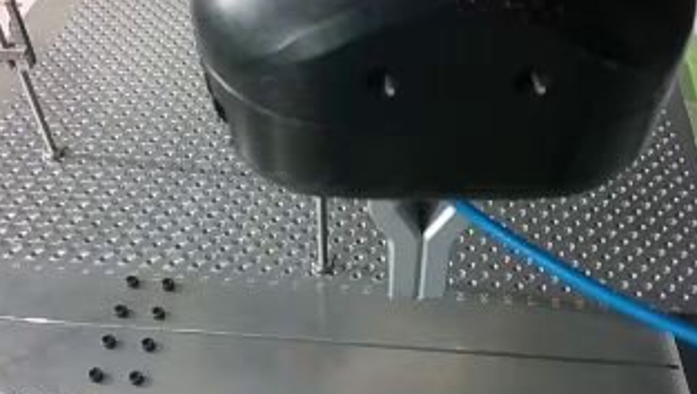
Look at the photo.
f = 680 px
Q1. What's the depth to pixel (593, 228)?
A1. 627 mm

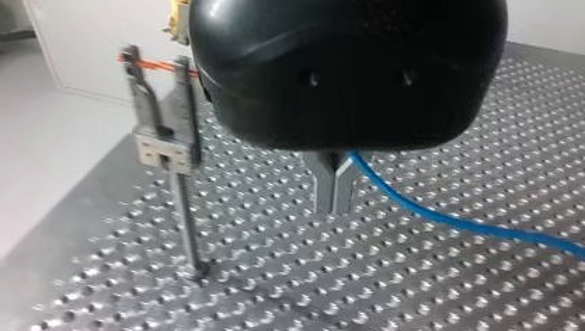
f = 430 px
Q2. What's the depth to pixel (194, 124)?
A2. 220 mm

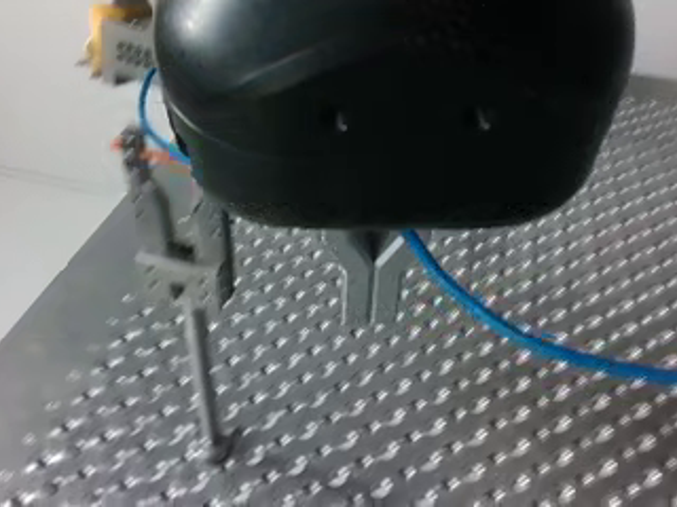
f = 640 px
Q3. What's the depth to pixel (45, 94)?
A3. 1427 mm

